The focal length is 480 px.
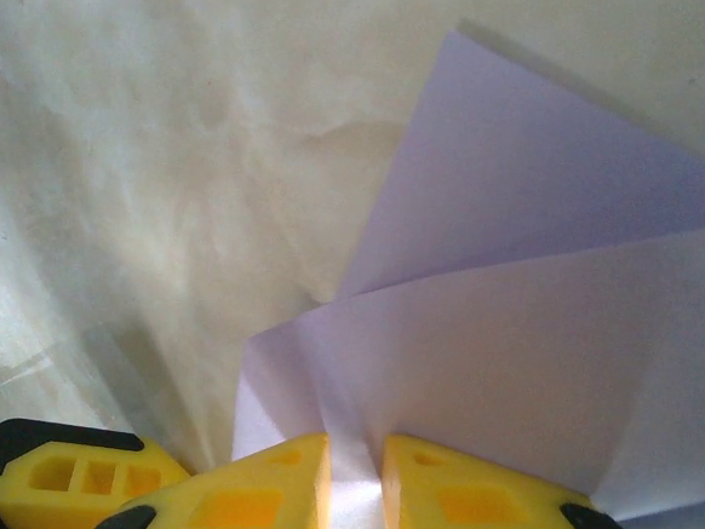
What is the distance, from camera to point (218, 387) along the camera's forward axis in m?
0.127

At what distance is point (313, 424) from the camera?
0.101 metres

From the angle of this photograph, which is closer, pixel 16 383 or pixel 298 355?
pixel 298 355

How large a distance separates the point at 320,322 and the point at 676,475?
0.198 feet

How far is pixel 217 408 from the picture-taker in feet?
0.427

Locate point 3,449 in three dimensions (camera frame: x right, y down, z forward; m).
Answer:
(-0.096, 0.051, 0.130)

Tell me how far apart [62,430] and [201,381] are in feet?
0.160

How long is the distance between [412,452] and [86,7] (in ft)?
0.413

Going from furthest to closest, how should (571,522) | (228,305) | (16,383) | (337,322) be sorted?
(16,383), (228,305), (337,322), (571,522)

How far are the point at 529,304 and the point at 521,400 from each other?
0.015m

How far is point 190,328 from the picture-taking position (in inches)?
5.02

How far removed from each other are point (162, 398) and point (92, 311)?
0.044m

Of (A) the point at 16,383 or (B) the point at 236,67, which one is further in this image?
(A) the point at 16,383

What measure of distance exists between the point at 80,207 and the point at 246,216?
0.082m

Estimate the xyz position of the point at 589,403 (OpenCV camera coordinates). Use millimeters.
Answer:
(32, 19, 63)

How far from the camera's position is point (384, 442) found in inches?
3.47

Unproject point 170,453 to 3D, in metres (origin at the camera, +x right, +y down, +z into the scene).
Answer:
(-0.061, 0.064, 0.159)

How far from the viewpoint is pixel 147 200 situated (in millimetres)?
124

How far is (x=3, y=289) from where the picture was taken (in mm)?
232

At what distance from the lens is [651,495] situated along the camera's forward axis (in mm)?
61

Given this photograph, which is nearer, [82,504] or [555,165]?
[555,165]

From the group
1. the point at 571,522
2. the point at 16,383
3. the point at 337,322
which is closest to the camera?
the point at 571,522

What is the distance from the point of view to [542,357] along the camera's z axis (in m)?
0.066
